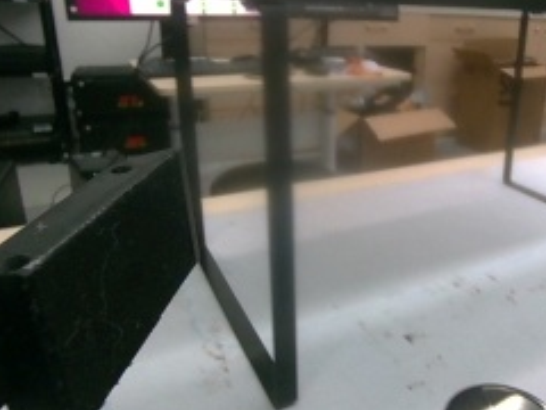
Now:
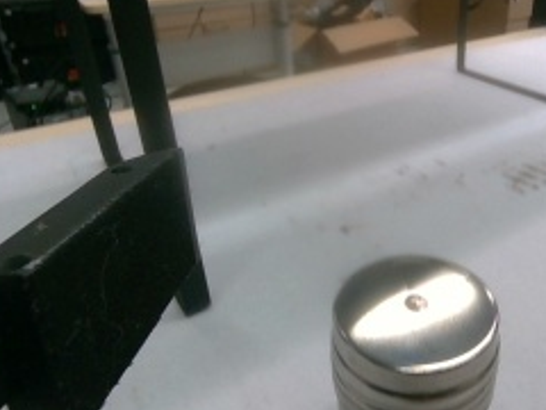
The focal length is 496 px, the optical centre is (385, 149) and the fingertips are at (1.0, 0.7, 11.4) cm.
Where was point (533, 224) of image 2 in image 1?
out of view
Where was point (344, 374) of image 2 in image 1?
out of view
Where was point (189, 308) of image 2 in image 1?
[280, 403]
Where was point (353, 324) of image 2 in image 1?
out of view
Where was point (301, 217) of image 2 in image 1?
[369, 322]
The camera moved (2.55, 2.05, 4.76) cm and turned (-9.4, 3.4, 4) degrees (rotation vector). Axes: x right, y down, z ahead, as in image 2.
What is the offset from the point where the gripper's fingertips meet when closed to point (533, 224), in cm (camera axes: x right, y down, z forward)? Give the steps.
Same point in image 1: out of view, so can't triangulate
Depth ≈ 28.6 cm
Right of the camera = (x - centre x) * depth / focal length = (533 - 385) * 28.6 / 496 = 8.5 cm
Down from the camera = (y - centre y) * depth / focal length = (224 - 149) * 28.6 / 496 = 4.3 cm
Offset = (right, down, depth) - fingertips = (8.5, 4.3, 28.6) - (1.0, 0.7, 11.4) = (7.5, 3.6, 17.2) cm
Between the fingers? no
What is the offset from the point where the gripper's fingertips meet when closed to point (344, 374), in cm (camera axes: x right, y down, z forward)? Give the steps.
Same point in image 1: out of view, so can't triangulate
Depth ≈ 12.0 cm
Right of the camera = (x - centre x) * depth / focal length = (344 - 385) * 12.0 / 496 = -1.0 cm
Down from the camera = (y - centre y) * depth / focal length = (374 - 149) * 12.0 / 496 = 5.4 cm
Offset = (right, down, depth) - fingertips = (-1.0, 5.4, 12.0) - (1.0, 0.7, 11.4) = (-2.0, 4.7, 0.6) cm
Between the fingers? no
